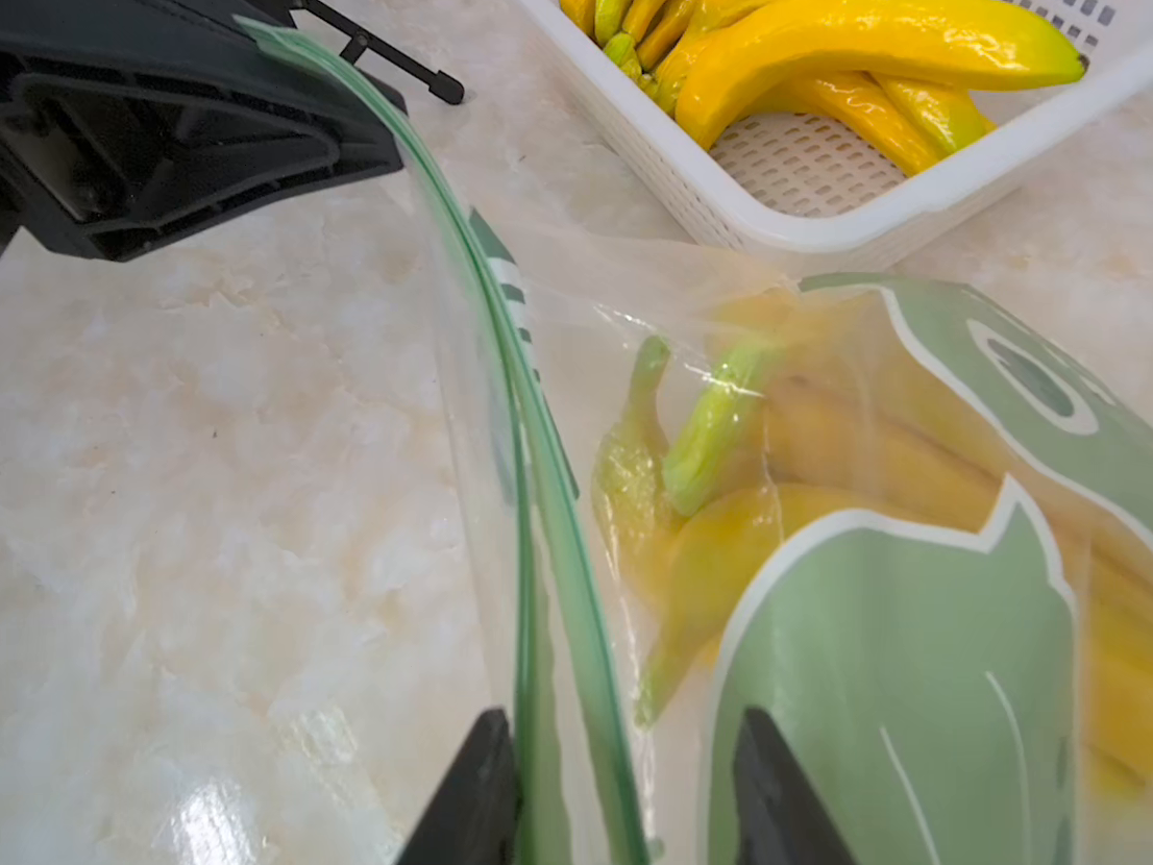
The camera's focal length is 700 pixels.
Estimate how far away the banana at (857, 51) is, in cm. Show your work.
True size ~ 15.9 cm
Edge pixels: (682, 84), (1040, 18)
Apparent size = sqrt((1040 - 682)**2 + (84 - 18)**2) = 364 px
Distance = focal length * true size / apparent size = 700 * 15.9 / 364 = 30.6 cm
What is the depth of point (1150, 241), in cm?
36.7
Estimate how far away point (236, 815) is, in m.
0.257
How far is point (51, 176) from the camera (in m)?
0.139
